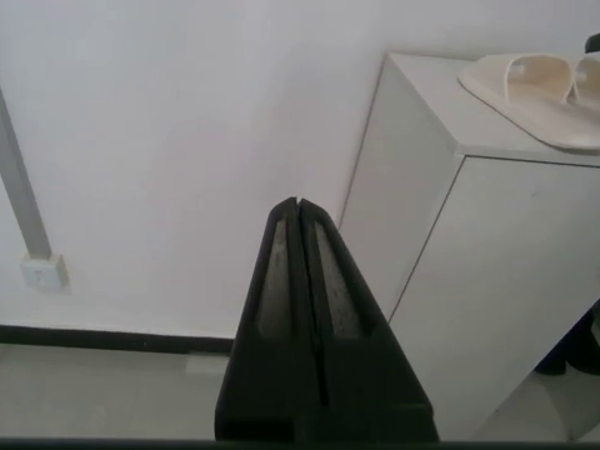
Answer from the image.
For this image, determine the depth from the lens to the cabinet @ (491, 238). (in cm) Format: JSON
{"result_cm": 38.4}
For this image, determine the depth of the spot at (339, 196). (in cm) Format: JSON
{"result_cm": 62.5}
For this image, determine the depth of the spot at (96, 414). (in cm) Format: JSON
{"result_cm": 70.2}
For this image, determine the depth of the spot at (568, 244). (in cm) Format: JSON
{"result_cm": 40.2}
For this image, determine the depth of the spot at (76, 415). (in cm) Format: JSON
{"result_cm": 69.3}
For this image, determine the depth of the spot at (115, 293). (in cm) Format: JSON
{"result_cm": 70.2}
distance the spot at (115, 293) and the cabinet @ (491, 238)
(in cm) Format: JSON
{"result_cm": 60.9}
